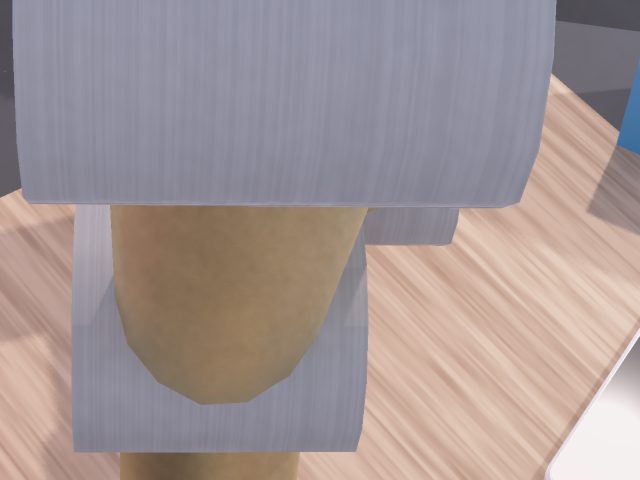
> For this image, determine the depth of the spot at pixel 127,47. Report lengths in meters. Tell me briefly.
0.256m.
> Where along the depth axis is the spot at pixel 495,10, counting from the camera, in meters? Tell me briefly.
Maybe 0.259m.
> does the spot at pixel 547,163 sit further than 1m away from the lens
no
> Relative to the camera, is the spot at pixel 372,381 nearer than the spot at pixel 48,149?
no
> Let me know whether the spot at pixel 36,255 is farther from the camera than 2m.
no
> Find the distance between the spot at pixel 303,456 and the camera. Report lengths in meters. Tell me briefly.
Estimated at 0.710m.
